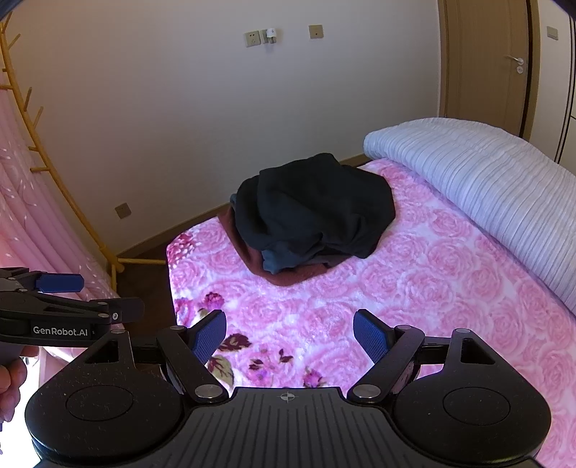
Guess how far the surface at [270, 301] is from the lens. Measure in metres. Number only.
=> 0.523
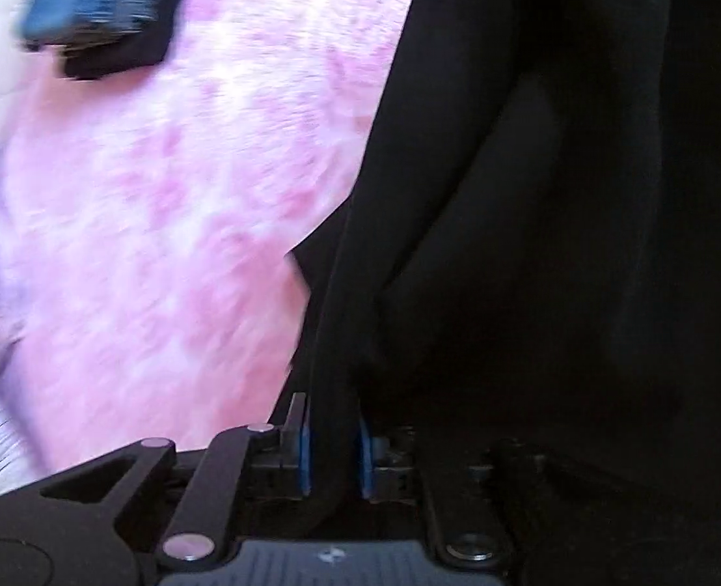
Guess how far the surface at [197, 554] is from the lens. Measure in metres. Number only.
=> 0.059
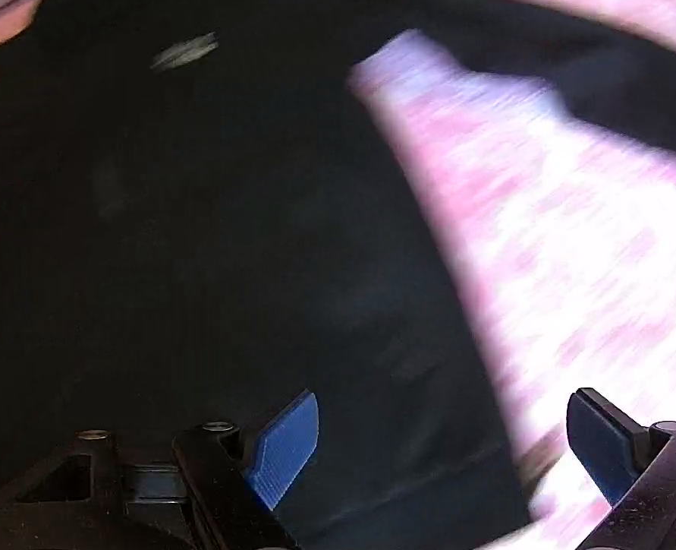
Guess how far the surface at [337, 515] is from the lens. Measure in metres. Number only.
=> 0.335
